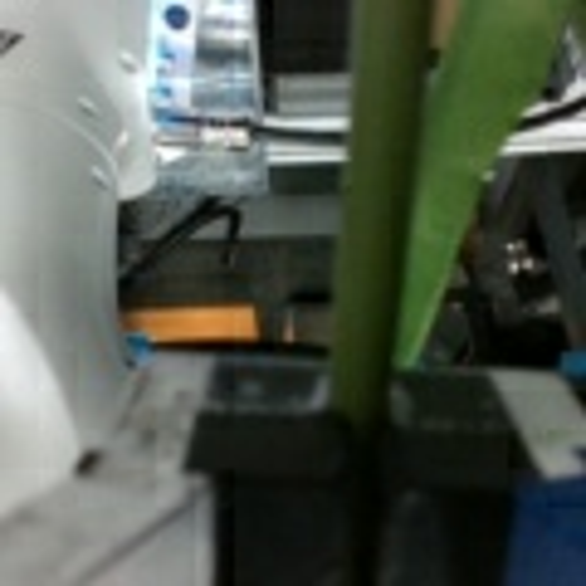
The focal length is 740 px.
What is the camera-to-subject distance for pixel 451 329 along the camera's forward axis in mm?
2007

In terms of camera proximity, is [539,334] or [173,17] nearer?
[173,17]

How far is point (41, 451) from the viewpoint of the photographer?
298mm

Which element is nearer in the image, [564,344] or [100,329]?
[100,329]

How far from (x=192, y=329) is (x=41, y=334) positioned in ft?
6.514

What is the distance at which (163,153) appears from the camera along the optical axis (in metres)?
0.565

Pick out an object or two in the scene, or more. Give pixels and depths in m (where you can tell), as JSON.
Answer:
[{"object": "stem", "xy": [383, 207]}, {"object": "broad green leaf", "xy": [481, 158], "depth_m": 0.086}]

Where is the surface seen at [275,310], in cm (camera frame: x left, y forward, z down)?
(12.3, 221.7, -1.8)

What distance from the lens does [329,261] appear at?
6.822ft

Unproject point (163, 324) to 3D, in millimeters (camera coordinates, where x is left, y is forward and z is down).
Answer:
(464, 2242, 26)

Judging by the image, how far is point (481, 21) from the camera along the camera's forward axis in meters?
0.081

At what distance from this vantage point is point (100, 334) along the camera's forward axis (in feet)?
1.047

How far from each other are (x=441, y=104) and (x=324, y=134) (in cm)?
43.2

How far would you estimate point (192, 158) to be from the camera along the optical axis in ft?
1.907

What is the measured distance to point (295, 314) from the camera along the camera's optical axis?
2.222 metres

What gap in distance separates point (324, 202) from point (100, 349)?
1.415 m

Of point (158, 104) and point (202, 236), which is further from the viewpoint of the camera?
point (202, 236)

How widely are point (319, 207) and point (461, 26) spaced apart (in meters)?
1.632
